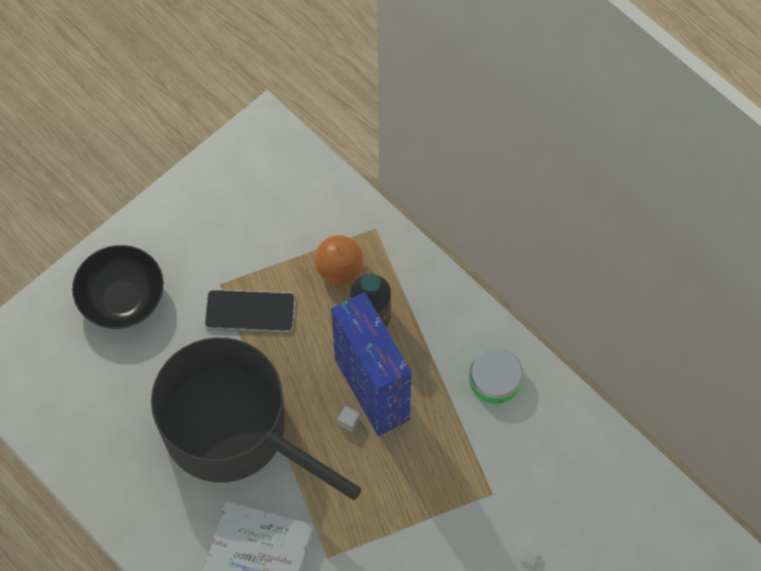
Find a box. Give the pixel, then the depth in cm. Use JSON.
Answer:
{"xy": [371, 364], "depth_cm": 251.7}

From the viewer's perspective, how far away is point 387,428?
8.791ft

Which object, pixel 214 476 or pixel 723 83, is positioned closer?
pixel 723 83

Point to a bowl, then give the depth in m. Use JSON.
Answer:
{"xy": [118, 286], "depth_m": 2.794}

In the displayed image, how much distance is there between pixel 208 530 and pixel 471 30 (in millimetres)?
925

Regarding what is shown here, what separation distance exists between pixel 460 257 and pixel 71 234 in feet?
2.72

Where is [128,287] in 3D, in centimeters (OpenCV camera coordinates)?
(-41.0, 0.4, 279.4)

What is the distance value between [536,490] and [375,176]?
1212 mm

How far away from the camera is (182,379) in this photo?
270.9 centimetres

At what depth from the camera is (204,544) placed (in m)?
2.62

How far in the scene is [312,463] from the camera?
2.54 metres

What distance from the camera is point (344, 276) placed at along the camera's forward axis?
2747mm

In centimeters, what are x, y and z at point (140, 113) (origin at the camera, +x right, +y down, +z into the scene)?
(-52.8, -37.7, 376.9)

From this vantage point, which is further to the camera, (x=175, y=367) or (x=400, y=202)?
(x=400, y=202)

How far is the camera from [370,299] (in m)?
2.67

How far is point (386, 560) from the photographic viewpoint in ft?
8.56

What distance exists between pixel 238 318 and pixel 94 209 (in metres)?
1.01

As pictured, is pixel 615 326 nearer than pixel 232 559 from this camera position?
No

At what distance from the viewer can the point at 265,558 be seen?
2.58 meters
